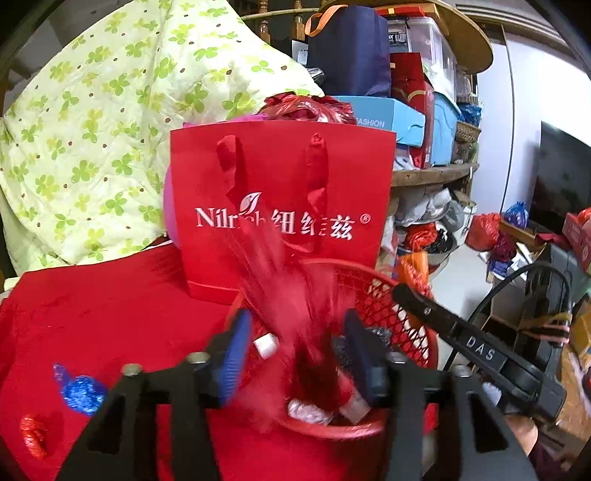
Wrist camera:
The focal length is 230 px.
pixel column 474, row 220 depth estimate - 61.3 in
pixel column 251, row 185-pixel column 418, row 209 closer to camera - Pixel column 251, row 185
pixel column 437, row 170 depth - 30.8 in
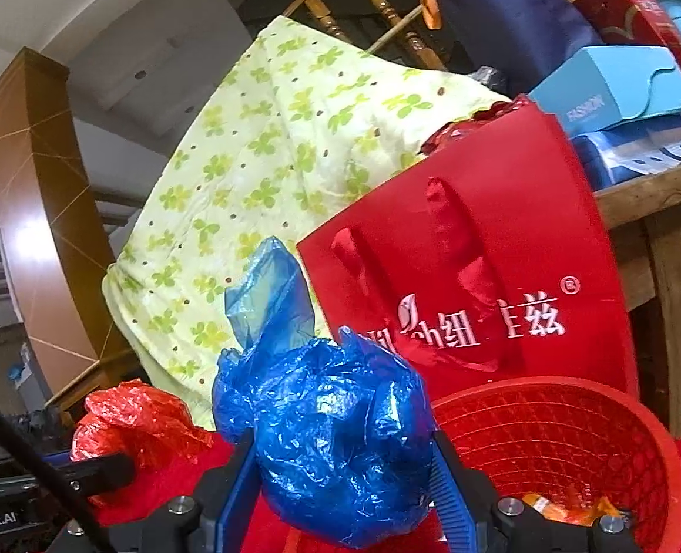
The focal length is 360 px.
pixel column 315, row 121 depth estimate - 36.2 in
pixel column 160, row 316-pixel column 532, row 199 closer to camera - Pixel column 532, row 199
pixel column 228, row 135 depth - 48.0 in
